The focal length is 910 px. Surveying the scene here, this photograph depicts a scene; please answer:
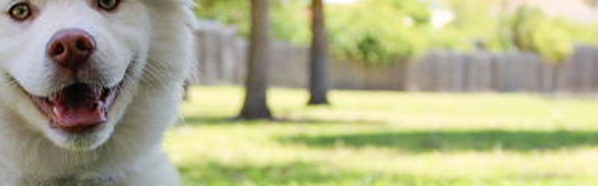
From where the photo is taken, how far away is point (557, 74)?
4263 cm

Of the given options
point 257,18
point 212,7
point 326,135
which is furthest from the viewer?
point 212,7

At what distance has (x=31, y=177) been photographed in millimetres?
2289

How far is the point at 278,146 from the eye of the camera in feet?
34.7

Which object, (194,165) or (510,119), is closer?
(194,165)

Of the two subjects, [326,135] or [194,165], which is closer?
[194,165]

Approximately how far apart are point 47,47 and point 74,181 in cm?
43

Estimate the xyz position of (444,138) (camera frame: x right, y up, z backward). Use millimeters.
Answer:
(1860, -589, -11958)

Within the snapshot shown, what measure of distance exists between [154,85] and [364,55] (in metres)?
34.2

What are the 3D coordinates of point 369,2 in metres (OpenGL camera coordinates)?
(2.93, 3.82, -38.82)

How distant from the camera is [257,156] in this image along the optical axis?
9356mm

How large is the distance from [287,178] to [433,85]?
103 ft

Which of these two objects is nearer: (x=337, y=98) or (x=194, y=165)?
(x=194, y=165)

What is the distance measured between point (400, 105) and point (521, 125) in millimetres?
9035

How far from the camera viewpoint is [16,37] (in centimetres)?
219

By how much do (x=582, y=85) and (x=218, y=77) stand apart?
58.3 feet

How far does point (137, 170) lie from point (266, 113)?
1341 cm

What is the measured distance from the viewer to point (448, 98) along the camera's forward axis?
1177 inches

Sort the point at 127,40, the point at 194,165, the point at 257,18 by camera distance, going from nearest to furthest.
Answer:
the point at 127,40 → the point at 194,165 → the point at 257,18

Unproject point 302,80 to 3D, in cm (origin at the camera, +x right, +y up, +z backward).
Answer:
(10, 48, -3663)

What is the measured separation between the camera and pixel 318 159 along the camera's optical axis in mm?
9123

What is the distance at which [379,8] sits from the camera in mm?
37280

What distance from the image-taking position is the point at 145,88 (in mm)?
2404
